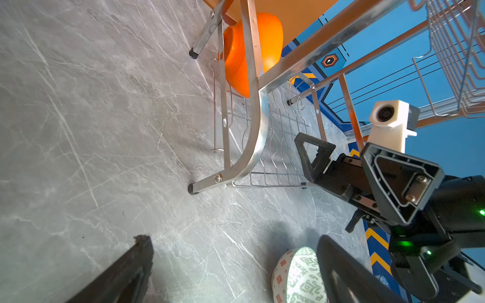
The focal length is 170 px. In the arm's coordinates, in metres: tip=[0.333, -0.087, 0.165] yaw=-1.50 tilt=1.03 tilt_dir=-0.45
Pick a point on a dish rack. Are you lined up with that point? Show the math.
Dish rack: at (270, 169)
Going straight down, the gripper lands at: (152, 233)
Error right in the picture ≈ 0.226 m
Error up in the picture ≈ 0.109 m
Picture right, in the arm's axes = (cos(yaw), sin(yaw)) = (cos(-1.50), sin(-1.50)) = (0.071, -0.997)
Picture up, in the arm's axes = (-sin(yaw), cos(yaw)) = (0.997, 0.071)
Move = error right * picture right + error up * picture up = 0.226 * (0.071, -0.997) + 0.109 * (0.997, 0.071) = (0.125, -0.218) m
Goal = tip + move = (0.333, -0.087) + (0.125, -0.218) = (0.458, -0.305) m
Length of the move = sqrt(0.125^2 + (-0.218)^2) = 0.251 m
Lined up (within 0.02 m)? 0.251 >= 0.02, so no
